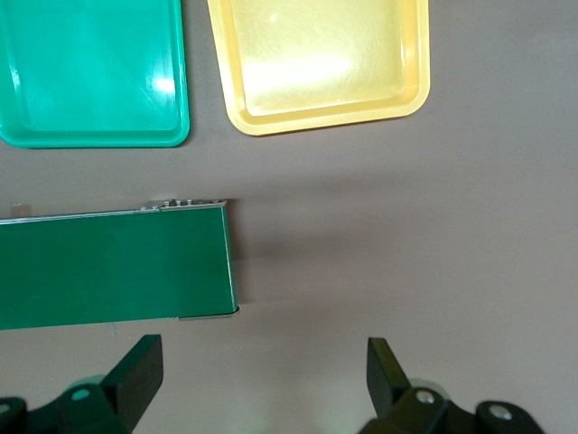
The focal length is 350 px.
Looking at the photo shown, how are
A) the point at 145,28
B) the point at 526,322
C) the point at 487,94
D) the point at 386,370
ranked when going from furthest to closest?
the point at 526,322 > the point at 487,94 > the point at 145,28 > the point at 386,370

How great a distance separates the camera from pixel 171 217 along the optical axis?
17.41 inches

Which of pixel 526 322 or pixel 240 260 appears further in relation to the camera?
pixel 526 322

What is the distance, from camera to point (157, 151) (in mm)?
488

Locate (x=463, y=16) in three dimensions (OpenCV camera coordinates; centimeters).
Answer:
(22.6, -26.4, 45.3)

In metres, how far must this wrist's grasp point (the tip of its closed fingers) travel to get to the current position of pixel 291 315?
0.408

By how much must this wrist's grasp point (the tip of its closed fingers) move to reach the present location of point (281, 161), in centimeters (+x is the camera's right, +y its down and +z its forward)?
(-0.3, -14.0, 33.2)

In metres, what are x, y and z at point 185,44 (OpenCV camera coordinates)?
(-0.138, -0.227, 0.453)

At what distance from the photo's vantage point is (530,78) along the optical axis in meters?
0.476

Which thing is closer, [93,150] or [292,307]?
[93,150]

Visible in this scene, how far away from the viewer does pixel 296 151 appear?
493mm

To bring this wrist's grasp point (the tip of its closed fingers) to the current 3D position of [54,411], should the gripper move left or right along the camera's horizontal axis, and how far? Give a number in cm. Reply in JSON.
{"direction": "left", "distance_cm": 5.7}

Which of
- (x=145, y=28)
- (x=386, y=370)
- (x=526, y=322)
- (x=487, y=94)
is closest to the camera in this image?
(x=386, y=370)

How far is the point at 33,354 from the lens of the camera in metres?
0.568

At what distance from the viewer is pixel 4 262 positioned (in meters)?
0.449

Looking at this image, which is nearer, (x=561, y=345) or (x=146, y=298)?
(x=146, y=298)

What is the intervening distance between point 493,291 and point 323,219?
0.997 feet

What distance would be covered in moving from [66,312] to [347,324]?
0.410 metres

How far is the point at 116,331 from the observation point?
56.1 cm

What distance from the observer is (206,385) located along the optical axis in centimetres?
59.2

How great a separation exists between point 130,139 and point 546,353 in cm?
74.5

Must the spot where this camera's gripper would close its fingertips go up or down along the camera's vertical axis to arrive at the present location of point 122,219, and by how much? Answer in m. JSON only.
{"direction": "up", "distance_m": 0.059}

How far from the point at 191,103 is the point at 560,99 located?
51.1 cm

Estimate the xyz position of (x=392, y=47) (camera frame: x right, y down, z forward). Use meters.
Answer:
(0.134, -0.226, 0.460)

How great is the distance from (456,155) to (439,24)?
176 millimetres

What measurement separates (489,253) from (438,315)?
126 millimetres

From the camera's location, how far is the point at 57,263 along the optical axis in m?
0.452
